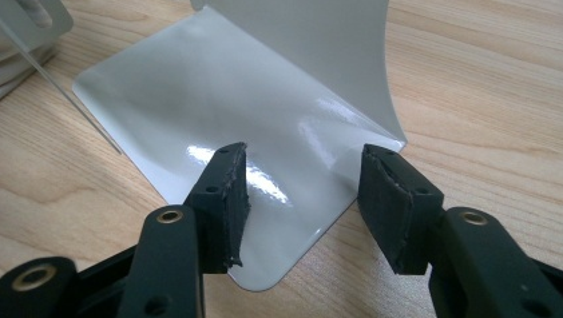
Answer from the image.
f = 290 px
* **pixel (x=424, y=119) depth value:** 13.0 centimeters
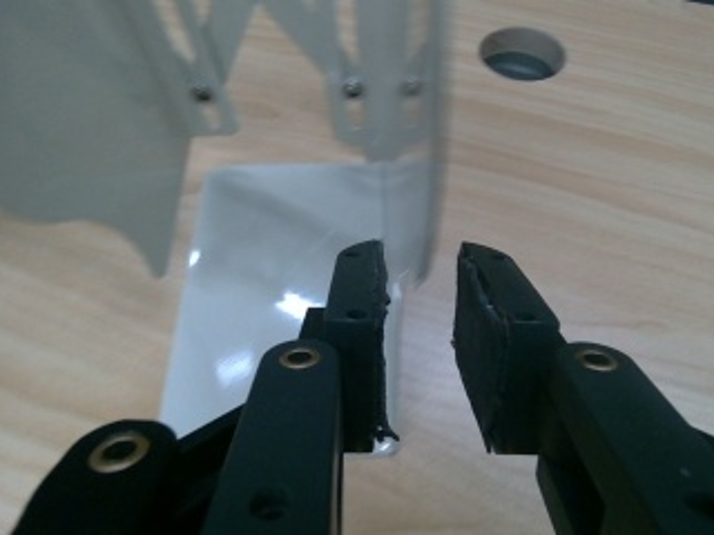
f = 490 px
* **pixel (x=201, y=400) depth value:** 18.5 centimeters
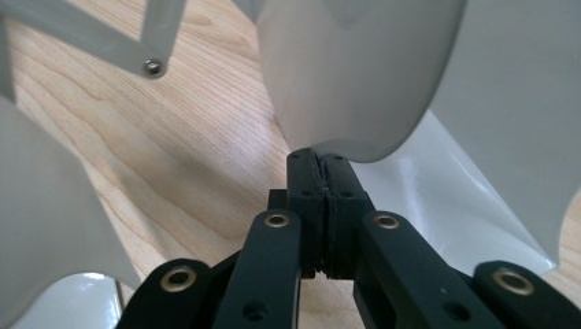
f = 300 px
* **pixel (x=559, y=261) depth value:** 13.6 centimeters
